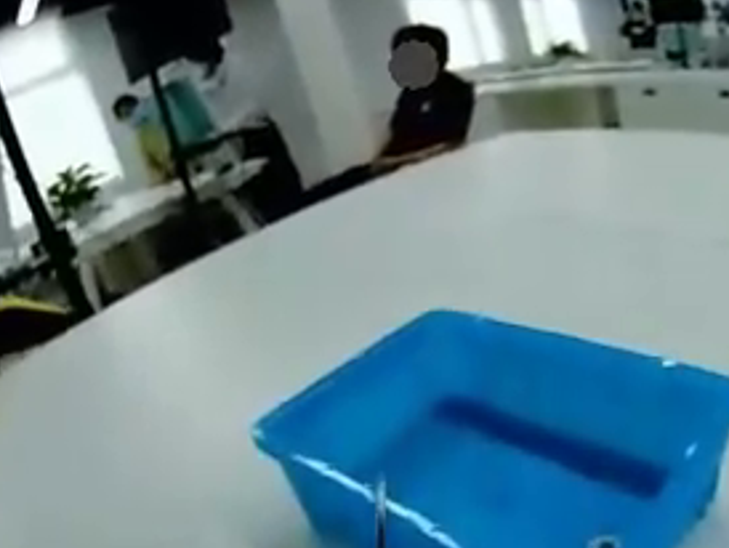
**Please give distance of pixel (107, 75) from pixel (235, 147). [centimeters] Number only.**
222.8

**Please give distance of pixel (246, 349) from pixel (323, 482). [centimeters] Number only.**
26.2

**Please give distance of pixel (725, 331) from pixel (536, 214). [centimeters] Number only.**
31.4

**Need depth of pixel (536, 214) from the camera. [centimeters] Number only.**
59.3

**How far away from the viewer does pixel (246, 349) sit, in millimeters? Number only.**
448

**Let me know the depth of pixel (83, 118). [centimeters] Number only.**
364.2

